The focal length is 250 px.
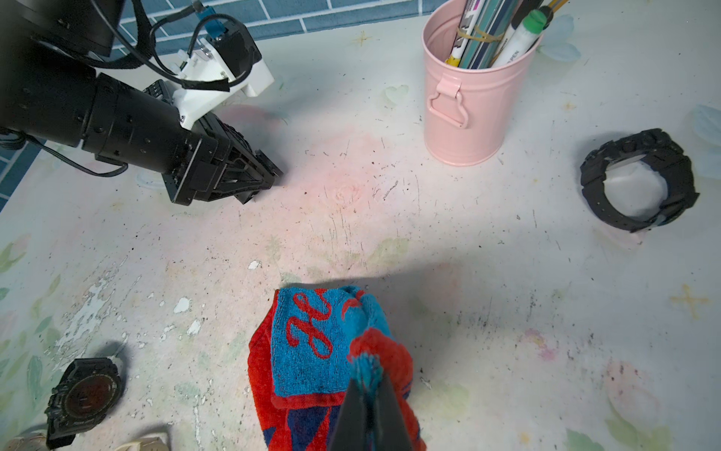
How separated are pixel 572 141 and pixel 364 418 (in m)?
0.349

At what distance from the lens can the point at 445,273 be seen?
0.862ft

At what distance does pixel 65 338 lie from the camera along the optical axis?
1.104 ft

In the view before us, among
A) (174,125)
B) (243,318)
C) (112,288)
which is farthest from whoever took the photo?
(112,288)

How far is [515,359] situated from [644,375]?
9.4cm

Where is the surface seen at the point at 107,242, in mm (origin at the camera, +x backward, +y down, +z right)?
(-383, 12, -390)

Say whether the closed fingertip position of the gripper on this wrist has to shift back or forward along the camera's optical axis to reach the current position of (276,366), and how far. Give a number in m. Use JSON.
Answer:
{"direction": "forward", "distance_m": 0.106}

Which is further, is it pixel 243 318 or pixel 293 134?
pixel 293 134

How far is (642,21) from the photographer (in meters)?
0.323

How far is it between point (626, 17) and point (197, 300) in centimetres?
64.8

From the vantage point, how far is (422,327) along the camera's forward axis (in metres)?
0.249

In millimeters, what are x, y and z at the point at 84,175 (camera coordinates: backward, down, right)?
(-455, -98, -503)

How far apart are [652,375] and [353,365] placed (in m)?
0.268

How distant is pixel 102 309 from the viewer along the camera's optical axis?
34.1 centimetres

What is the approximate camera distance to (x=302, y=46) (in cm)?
45.4

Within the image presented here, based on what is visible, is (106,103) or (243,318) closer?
(106,103)

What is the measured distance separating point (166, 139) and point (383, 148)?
0.234 m

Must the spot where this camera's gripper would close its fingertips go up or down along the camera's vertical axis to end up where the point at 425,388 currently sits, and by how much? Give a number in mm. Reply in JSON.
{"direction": "down", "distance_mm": 80}

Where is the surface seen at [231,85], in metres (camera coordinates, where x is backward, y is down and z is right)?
(-0.233, -0.127, -0.122)

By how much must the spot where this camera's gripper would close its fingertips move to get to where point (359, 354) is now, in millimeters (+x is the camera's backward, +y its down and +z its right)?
(8, -12, -2)

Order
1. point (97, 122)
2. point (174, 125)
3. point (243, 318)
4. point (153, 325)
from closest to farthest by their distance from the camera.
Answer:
point (97, 122) < point (174, 125) < point (243, 318) < point (153, 325)

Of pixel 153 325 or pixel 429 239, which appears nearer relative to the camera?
pixel 429 239

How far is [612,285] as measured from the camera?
0.749ft

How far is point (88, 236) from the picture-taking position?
39.7 centimetres

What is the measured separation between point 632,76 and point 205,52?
0.466m

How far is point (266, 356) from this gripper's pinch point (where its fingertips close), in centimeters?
14.4

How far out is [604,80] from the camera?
0.305 metres
